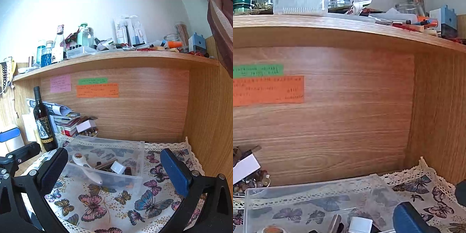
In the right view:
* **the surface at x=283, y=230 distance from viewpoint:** 11.1in.
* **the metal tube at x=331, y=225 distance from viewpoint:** 13.4in.
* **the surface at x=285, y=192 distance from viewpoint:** 15.4in.
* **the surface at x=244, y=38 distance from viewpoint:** 11.1in.
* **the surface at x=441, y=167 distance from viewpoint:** 19.7in.
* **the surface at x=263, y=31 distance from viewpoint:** 9.9in.
